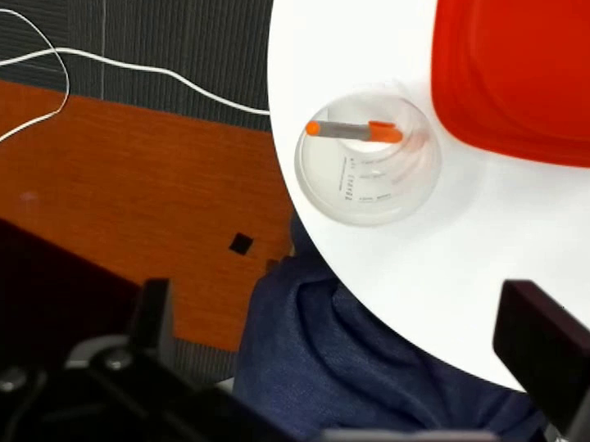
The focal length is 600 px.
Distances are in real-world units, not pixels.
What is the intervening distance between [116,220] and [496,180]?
3.638 feet

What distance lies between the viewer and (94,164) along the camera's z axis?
1380 millimetres

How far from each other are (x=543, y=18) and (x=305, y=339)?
41.1cm

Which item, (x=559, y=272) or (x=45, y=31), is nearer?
(x=559, y=272)

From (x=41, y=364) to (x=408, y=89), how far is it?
97.6 cm

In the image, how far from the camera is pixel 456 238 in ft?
1.769

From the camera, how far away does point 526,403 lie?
71.9 cm

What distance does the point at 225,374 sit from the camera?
1608mm

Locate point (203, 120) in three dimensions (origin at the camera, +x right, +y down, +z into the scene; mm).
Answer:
(-198, -217, 1290)

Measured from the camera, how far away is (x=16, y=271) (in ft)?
4.402

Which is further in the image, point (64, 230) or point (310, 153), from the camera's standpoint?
point (64, 230)

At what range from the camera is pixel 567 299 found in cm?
55.1

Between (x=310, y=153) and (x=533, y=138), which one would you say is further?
(x=533, y=138)

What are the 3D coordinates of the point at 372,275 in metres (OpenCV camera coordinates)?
(0.070, 0.051, 0.568)

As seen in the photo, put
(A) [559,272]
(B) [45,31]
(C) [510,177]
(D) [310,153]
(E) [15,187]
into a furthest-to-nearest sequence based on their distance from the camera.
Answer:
(E) [15,187]
(B) [45,31]
(A) [559,272]
(C) [510,177]
(D) [310,153]

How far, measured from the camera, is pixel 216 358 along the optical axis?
158.8 centimetres

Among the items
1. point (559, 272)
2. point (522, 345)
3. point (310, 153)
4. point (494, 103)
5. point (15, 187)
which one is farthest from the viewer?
point (15, 187)

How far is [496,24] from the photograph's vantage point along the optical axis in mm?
438

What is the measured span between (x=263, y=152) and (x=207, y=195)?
175 millimetres

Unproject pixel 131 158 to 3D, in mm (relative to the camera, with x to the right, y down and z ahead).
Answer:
(-378, -145, 1357)

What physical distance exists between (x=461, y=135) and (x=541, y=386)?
367 mm

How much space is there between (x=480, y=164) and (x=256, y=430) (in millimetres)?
451

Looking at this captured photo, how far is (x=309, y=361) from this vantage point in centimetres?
70.0
